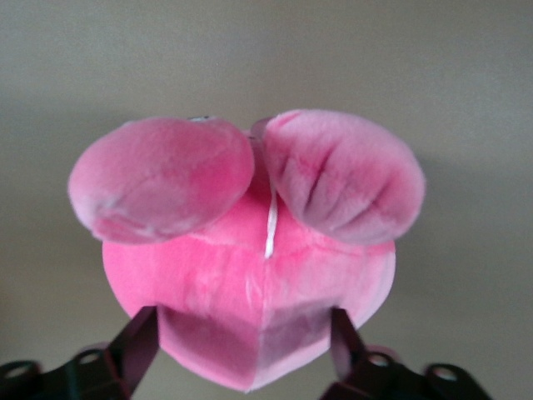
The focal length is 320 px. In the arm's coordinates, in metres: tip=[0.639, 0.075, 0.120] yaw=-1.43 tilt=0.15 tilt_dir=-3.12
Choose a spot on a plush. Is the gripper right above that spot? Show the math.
Plush: pixel (246, 232)
Where the gripper would land: (247, 318)
Offset right in the image ≈ 0.003 m
Offset up in the image ≈ 0.056 m
Image right, in the arm's axes = (cos(yaw), sin(yaw)) = (cos(-1.43), sin(-1.43)) = (0.140, -0.990)
Image up, in the arm's axes = (-sin(yaw), cos(yaw)) = (0.990, 0.140)
Move = offset right · image right + offset up · image up = 0.003 · (0.140, -0.990) + 0.056 · (0.990, 0.140) = (0.056, 0.005) m
Goal = tip + move = (0.639, 0.075) + (0.056, 0.005) = (0.695, 0.080) m
Length of the move = √(0.056² + 0.005²) = 0.056 m
Lined up (within 0.02 m)? 0.056 ≥ 0.02, so no
